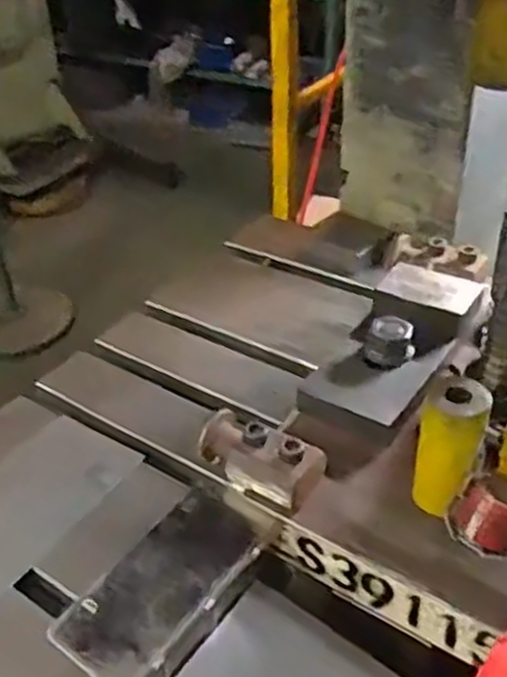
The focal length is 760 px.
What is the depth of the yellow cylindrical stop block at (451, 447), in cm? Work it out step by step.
Edges: (466, 376), (426, 513)
Physical span ≈ 9.4 cm
Span in pixels = sqrt((466 - 426)^2 + (513 - 376)^2) = 143 px
Distance = focal length * physical span / span in pixels = 760 * 9.4 / 143 = 50.0 cm
